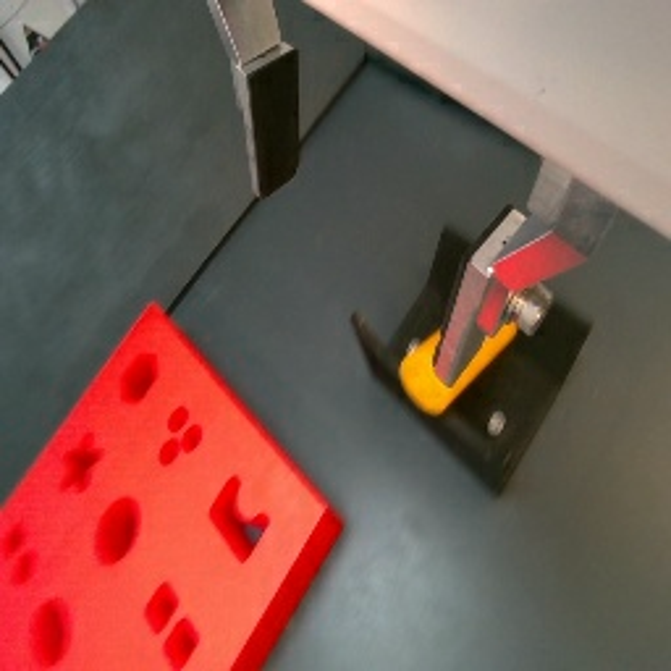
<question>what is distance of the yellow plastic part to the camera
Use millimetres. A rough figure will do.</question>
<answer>around 254 mm</answer>
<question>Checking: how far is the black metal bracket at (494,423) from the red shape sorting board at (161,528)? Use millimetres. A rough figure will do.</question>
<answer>around 249 mm</answer>
